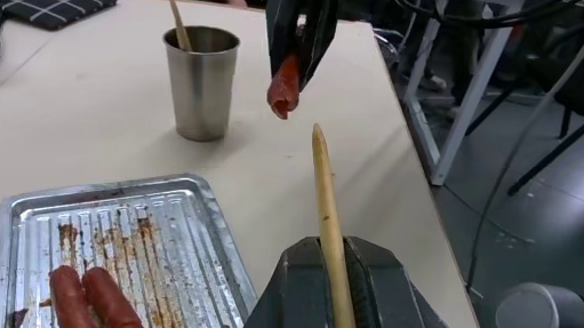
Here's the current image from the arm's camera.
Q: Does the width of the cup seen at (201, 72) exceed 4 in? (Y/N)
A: N
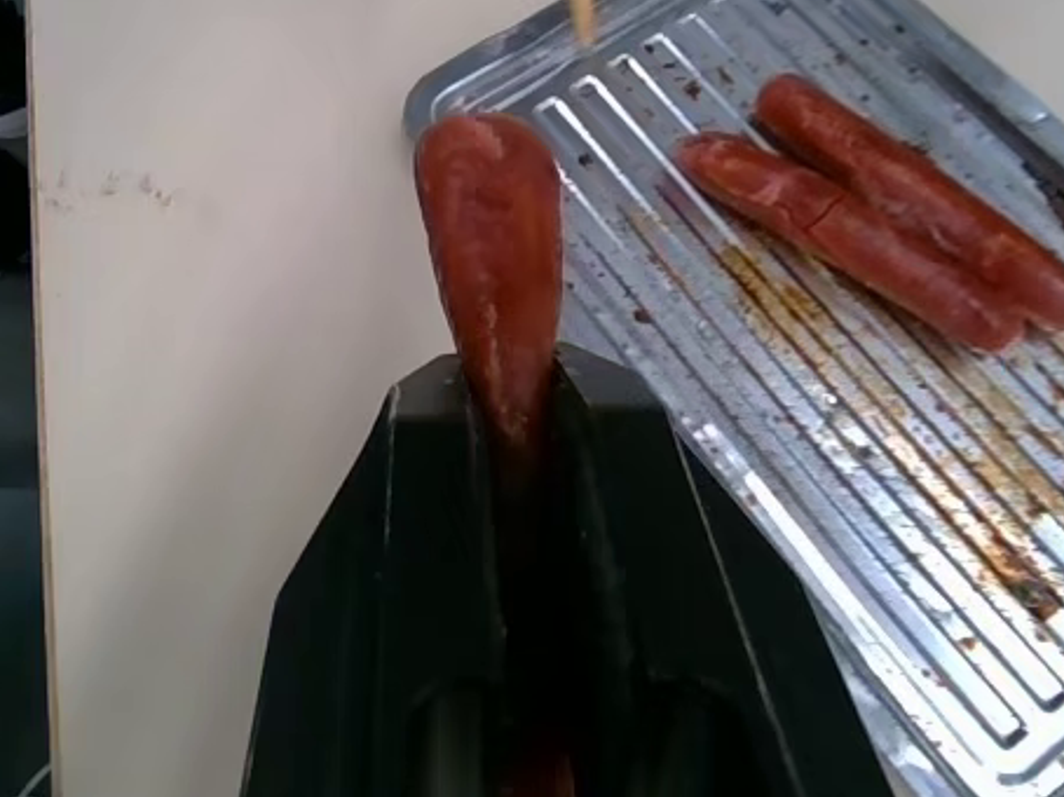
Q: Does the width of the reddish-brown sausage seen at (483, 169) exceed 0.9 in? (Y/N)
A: N
